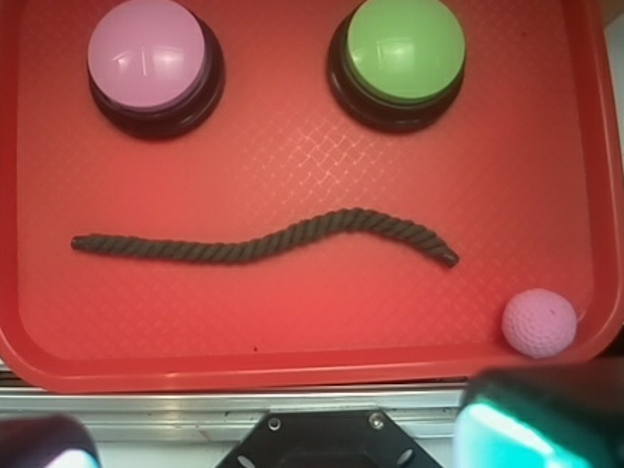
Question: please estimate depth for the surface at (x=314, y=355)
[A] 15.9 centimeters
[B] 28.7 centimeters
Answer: [B] 28.7 centimeters

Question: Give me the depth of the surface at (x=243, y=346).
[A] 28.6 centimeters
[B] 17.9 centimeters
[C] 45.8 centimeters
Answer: [A] 28.6 centimeters

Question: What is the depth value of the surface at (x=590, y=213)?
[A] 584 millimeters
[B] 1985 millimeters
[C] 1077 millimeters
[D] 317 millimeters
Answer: [D] 317 millimeters

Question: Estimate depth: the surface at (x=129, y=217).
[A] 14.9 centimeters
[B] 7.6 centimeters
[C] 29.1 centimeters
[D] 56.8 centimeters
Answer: [C] 29.1 centimeters

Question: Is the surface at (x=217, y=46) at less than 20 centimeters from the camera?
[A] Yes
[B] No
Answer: [B] No

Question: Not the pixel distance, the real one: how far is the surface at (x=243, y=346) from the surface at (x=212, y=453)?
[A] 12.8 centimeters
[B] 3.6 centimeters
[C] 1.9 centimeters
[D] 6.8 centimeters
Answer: [D] 6.8 centimeters

